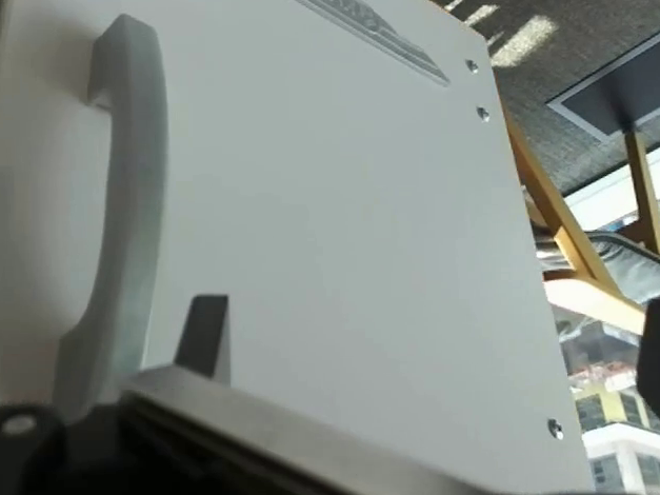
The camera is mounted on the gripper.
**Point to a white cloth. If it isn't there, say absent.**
absent

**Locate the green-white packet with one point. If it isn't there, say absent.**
absent

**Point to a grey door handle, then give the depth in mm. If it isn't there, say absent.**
x=135, y=182, 185 millimetres

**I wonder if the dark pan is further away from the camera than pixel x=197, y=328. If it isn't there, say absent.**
absent

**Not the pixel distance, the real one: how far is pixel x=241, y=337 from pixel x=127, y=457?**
Best guess: 116 millimetres.

